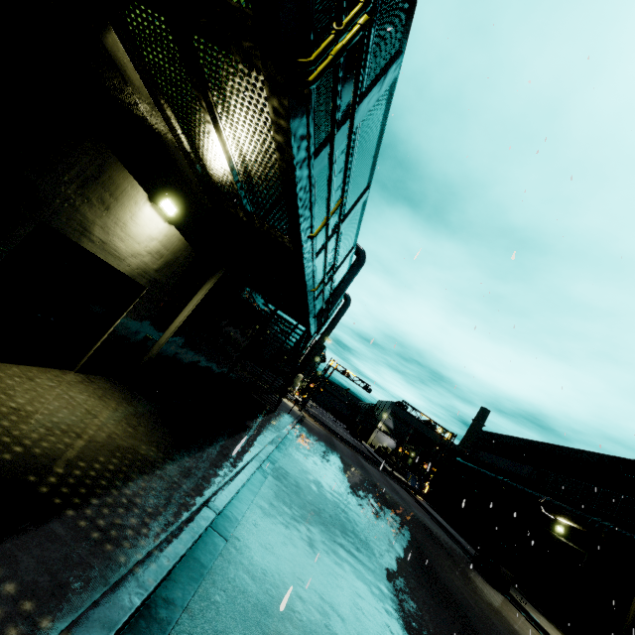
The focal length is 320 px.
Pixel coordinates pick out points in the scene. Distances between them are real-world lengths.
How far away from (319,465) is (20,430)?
15.3 m

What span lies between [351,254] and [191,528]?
25.6m

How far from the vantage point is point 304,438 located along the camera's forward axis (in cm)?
2319

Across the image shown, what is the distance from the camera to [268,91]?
9.77 ft

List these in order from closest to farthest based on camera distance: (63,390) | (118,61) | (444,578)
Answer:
(118,61), (63,390), (444,578)

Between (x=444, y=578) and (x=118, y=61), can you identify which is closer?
(x=118, y=61)

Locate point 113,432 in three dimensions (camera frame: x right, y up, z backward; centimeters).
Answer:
(-375, -211, -584)

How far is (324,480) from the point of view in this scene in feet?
48.8

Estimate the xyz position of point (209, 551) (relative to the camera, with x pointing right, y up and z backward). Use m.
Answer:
(-1.66, -3.60, -4.89)

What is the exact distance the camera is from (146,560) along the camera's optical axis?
3.65m

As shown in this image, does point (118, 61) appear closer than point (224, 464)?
Yes

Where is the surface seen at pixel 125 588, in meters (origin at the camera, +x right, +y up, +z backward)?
(-1.92, -2.71, -3.17)

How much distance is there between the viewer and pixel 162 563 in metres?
3.76

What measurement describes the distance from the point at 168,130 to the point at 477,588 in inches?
839

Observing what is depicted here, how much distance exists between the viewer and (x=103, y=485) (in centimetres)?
436

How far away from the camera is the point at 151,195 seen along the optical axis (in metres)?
6.10

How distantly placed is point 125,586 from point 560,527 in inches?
1148

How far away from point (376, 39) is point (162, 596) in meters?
14.2

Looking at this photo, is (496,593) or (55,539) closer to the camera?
(55,539)

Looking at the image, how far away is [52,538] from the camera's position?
318 cm

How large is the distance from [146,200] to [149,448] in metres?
4.77

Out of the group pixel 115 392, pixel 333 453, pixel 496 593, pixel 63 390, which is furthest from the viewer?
pixel 333 453

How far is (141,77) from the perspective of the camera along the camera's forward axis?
4.68 meters
